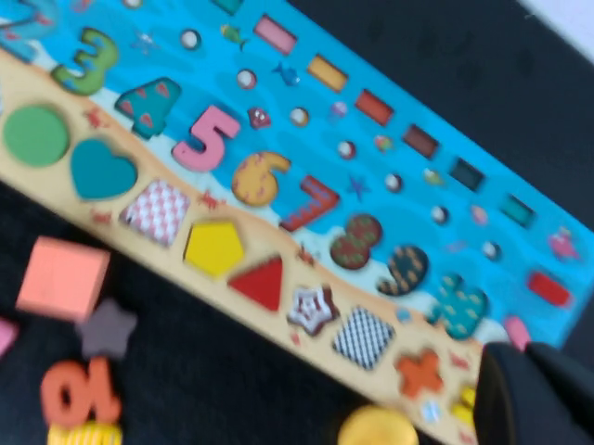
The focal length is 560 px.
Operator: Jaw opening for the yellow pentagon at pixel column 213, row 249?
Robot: The yellow pentagon at pixel column 213, row 249: about 3.6 cm.
